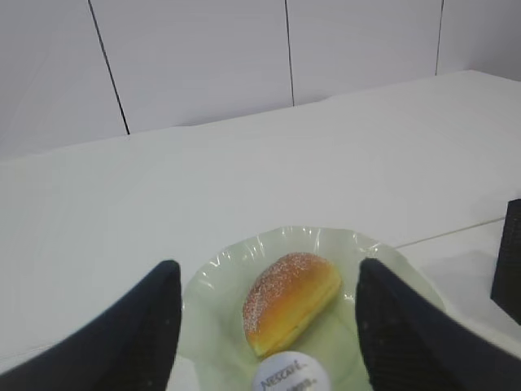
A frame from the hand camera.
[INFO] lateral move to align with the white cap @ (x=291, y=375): Right by 1 centimeter
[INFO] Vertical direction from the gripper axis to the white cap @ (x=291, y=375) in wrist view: Down
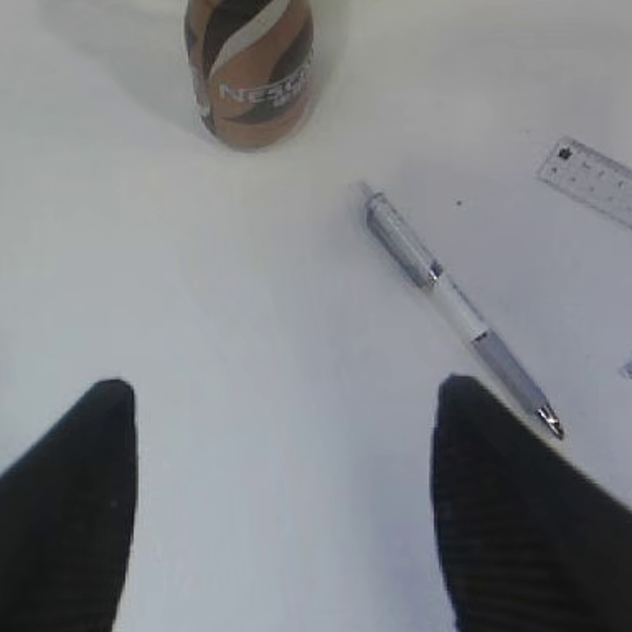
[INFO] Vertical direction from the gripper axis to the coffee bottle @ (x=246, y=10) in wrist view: Up
